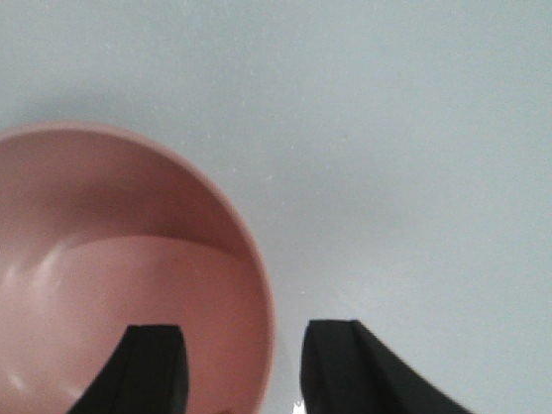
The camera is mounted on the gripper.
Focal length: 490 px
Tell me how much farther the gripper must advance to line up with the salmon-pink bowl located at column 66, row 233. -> 3.3 inches
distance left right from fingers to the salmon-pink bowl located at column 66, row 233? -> Left by 2.8 inches
